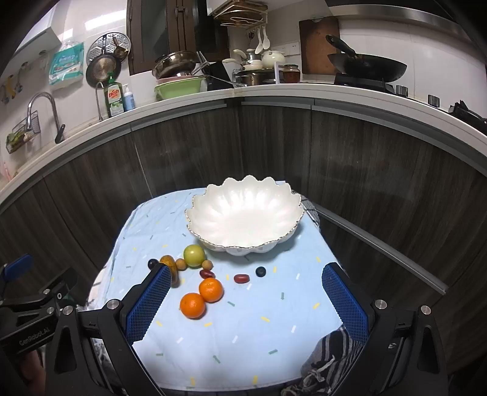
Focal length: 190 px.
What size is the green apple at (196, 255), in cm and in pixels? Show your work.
Actual span ≈ 4.8 cm
Edge pixels: (184, 260), (205, 252)
Span in the image = √((205 - 184)² + (260 - 252)²) = 22 px
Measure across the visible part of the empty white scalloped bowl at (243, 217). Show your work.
Actual span ≈ 27.6 cm
Edge pixels: (187, 223), (304, 207)
Span in the image = √((304 - 187)² + (223 - 207)²) = 118 px
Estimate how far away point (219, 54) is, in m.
1.067
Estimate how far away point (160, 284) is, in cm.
9.1
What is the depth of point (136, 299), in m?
0.068
